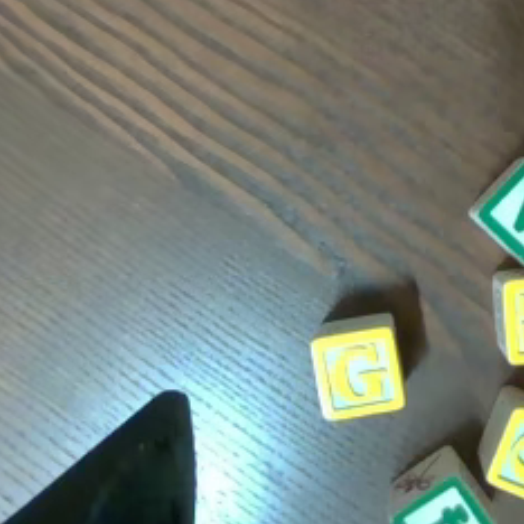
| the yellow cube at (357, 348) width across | 3 centimeters. |
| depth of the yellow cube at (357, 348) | 26 centimeters. |
